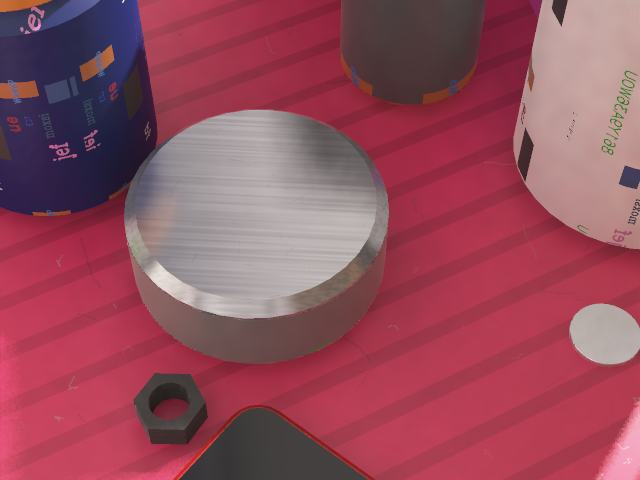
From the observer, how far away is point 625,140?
1.177ft

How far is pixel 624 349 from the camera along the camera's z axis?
0.378 m

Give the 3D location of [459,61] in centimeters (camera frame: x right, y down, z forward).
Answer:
(5.1, -6.5, 42.7)

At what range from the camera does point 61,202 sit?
399 millimetres

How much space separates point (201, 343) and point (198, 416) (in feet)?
0.079

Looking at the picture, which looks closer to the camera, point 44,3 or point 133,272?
point 44,3

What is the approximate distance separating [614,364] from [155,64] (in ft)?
0.685

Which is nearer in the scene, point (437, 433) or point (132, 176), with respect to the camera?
point (437, 433)

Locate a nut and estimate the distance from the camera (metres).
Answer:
[166,391], 0.364 metres

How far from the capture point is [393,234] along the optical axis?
40.8 cm

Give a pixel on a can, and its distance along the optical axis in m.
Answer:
(257, 235), 0.363 m

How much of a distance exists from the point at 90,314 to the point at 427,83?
0.148 m

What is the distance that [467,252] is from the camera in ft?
1.323

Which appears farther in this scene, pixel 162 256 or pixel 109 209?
pixel 109 209

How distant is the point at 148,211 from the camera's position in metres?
0.369

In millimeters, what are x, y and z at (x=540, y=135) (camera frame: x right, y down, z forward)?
(74, -35, 390)

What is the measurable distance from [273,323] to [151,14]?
17.5cm

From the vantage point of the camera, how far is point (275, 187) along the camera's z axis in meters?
0.375

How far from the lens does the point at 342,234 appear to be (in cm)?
36.4
